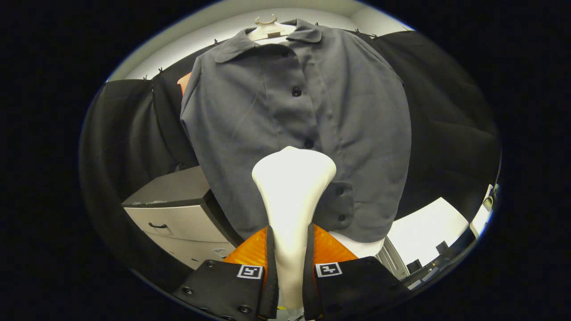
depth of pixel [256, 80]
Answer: Looks like 0.215 meters.
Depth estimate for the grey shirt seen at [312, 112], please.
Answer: It's 0.230 meters away.
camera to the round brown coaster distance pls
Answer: I can't find the round brown coaster in this picture.
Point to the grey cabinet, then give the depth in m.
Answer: [178, 219], 0.282 meters
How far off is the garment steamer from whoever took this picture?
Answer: Roughly 0.144 meters from the viewpoint.
